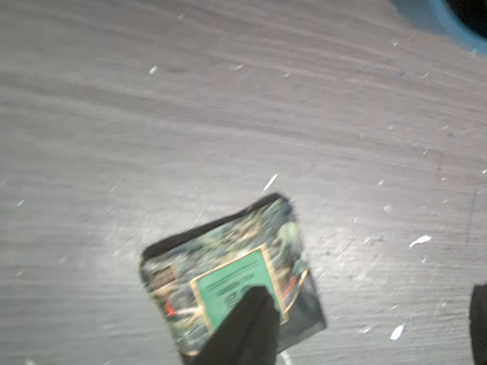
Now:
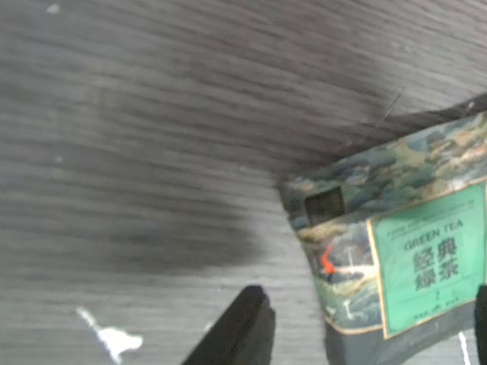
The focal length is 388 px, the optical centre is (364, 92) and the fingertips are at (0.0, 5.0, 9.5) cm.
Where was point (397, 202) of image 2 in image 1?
[207, 268]
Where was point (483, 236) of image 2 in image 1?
[270, 281]
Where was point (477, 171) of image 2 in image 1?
[254, 243]
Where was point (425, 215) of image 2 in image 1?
[227, 273]
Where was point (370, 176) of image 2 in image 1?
[189, 256]
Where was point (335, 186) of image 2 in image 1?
[168, 264]
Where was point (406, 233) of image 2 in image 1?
[218, 285]
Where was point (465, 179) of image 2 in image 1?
[247, 249]
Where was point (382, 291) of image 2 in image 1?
[209, 324]
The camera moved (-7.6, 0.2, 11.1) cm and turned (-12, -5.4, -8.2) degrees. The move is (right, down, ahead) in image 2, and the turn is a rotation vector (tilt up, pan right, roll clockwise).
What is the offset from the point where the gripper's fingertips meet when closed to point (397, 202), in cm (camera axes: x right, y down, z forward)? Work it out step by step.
Same point in image 1: (207, 268)
Lens distortion: small
Corrected for the turn = (207, 268) rotated by (12, 5.4, 8.2) degrees = (241, 155)
Parallax in x = 241 - 397 = -156 px
Pixels from centre = 241 - 364 = -123 px
Depth = (focal length * move right - pixels from centre * move ahead) / parallax = (388 * (-7.6) - (-123) * 11.1) / (-156) = (-2948.8 - (-1365.3)) / (-156) = -1583.5 / (-156) = 10.2 cm
Right of the camera ~ 0.9 cm
Down from the camera ~ 2.7 cm
From the fingertips = (right, down, depth) - fingertips = (0.9, 2.7, 10.2) - (0.0, 5.0, 9.5) = (0.9, -2.3, 0.7) cm
Would the fingertips close on that exact spot? no
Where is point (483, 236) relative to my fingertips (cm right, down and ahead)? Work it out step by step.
Same point in image 1: (270, 281)
Lens distortion: small
Corrected for the turn = (270, 281) rotated by (12, 5.4, 8.2) degrees = (295, 175)
Parallax in x = 295 - 483 = -188 px
Pixels from centre = 295 - 364 = -69 px
Depth = (focal length * move right - pixels from centre * move ahead) / parallax = (388 * (-7.6) - (-69) * 11.1) / (-188) = (-2948.8 - (-765.9)) / (-188) = -2182.9 / (-188) = 11.6 cm
Right of the camera ~ 3.6 cm
Down from the camera ~ 4.1 cm
From the fingertips = (right, down, depth) - fingertips = (3.6, 4.1, 11.6) - (0.0, 5.0, 9.5) = (3.6, -0.9, 2.1) cm
Would the fingertips close on that exact spot? no
